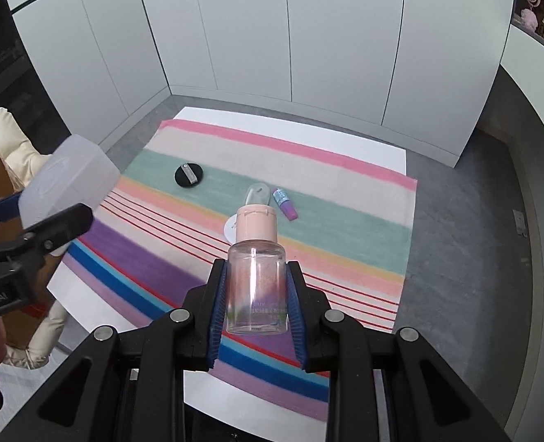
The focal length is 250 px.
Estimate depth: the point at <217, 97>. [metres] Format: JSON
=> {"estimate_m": 1.382}
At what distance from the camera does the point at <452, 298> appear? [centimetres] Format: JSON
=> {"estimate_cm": 71.9}
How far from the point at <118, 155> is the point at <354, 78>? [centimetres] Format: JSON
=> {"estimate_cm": 129.0}
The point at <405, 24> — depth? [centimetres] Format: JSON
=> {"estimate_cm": 63.0}
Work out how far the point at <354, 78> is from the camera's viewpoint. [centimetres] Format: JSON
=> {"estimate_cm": 93.8}
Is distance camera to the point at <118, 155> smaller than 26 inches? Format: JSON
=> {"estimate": false}
